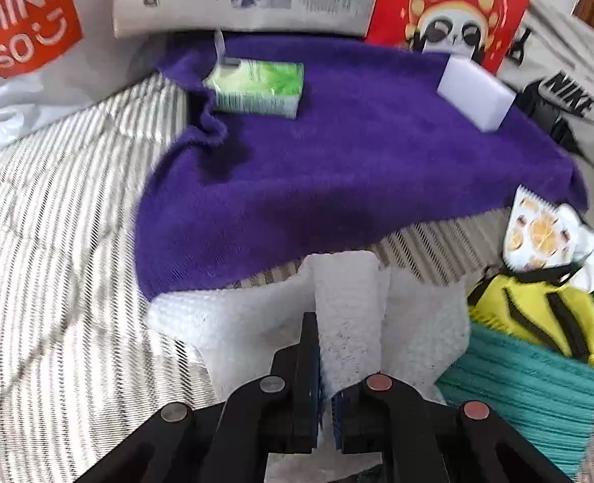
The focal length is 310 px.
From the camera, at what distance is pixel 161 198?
0.129 m

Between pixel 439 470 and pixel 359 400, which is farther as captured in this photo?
pixel 359 400

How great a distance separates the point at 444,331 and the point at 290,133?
16.5cm

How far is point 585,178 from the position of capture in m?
0.288

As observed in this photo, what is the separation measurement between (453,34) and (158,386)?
44.0cm

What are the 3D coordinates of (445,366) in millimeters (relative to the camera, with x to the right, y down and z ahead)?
(53, 45, 97)

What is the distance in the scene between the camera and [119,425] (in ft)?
0.327

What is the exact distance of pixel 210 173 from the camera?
14.4cm

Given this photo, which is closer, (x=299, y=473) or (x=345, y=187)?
(x=299, y=473)

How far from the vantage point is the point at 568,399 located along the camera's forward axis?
0.267ft

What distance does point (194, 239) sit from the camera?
5.08 inches

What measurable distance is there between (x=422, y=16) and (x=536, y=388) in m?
0.372

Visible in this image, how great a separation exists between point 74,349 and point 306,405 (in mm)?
117

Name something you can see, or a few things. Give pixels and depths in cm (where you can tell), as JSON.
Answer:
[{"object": "green tissue pack", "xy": [256, 86], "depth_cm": 20.5}, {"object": "white sponge block", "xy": [475, 97], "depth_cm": 26.5}, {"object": "purple towel", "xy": [326, 172]}]

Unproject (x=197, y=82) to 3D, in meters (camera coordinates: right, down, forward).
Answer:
(-0.071, -0.111, 0.191)

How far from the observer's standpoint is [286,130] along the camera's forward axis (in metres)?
0.214

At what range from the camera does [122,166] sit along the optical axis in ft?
0.606

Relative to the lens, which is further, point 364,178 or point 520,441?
point 364,178
